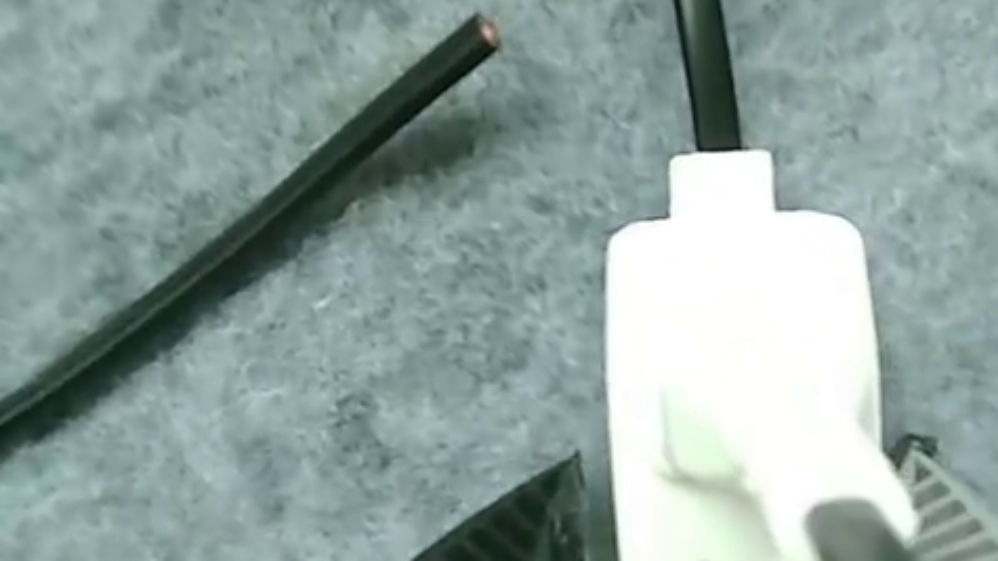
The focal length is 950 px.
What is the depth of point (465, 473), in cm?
12.1
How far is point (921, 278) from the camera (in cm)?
11.5
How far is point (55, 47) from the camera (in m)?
0.116
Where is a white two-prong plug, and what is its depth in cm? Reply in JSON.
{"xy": [742, 360], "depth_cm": 9.3}
